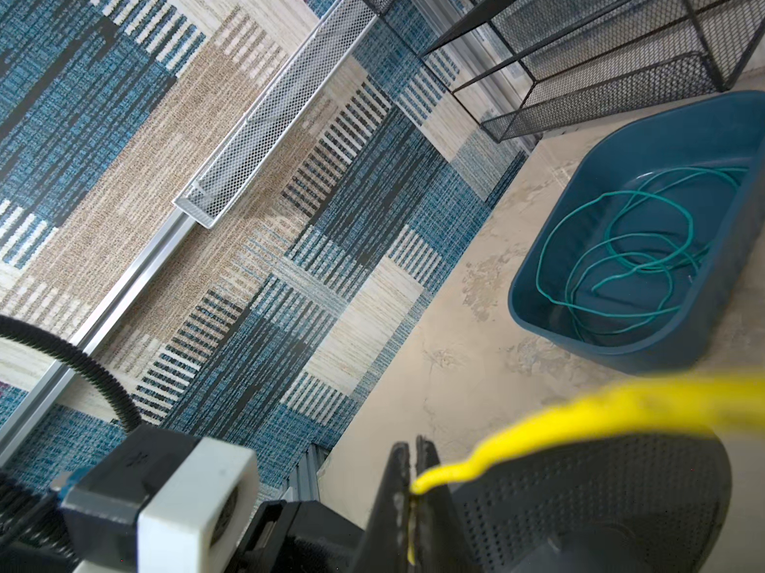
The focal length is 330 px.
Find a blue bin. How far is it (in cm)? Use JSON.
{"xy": [725, 130], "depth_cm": 29.6}
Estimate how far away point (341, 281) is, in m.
0.612
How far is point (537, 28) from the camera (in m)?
0.489
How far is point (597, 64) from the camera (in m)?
0.467
